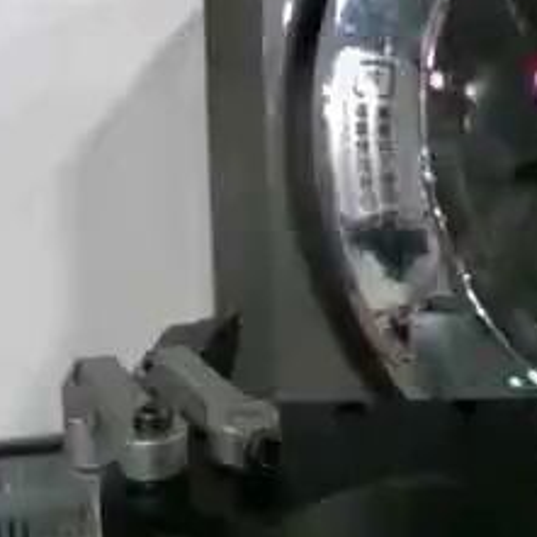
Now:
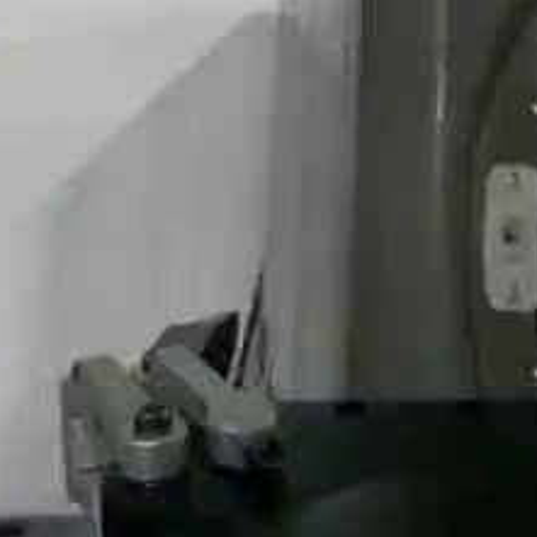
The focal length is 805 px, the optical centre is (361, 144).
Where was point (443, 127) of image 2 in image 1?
[270, 62]
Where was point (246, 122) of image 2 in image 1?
hidden
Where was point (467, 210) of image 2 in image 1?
[298, 129]
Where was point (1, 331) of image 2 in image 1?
[39, 282]
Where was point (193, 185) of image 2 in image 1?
[191, 137]
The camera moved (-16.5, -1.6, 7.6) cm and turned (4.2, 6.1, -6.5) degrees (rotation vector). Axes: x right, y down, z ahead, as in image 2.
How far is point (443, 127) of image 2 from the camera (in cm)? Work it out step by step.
Match in image 1: (270, 62)
Lens distortion: small
Without the rotation = (270, 62) rotated by (-4.2, -6.1, 6.5) degrees = (189, 106)
Shift in x = 189 - 443 = -254 px
Pixels from centre = 189 - 361 = -172 px
Depth = (focal length * move right - pixels from centre * move ahead) / shift = (805 * (-16.5) - (-172) * 7.6) / (-254) = (-13282.5 - (-1307.2)) / (-254) = -11975.3 / (-254) = 47.1 cm
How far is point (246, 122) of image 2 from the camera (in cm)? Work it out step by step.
Match in image 1: hidden, so can't triangulate
Estimated depth ~ 120.6 cm
